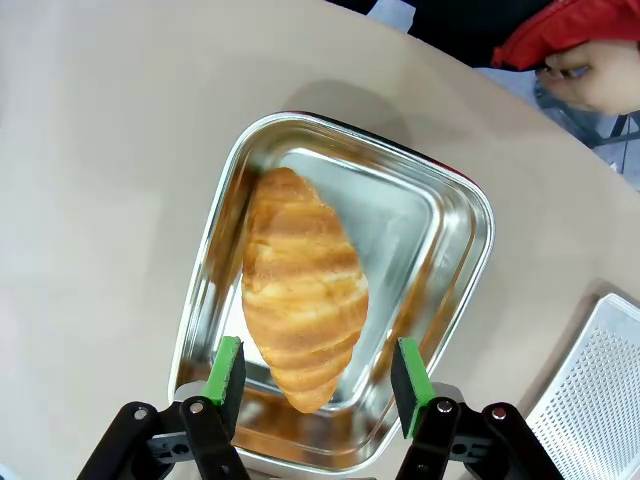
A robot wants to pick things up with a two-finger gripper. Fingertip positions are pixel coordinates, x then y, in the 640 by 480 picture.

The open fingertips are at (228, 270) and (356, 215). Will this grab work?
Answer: No

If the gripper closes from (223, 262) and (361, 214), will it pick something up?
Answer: No

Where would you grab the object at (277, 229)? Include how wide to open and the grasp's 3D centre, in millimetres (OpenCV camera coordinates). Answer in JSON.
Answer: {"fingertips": [[237, 318], [383, 271]], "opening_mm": 90, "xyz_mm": [-8, 28, 206]}

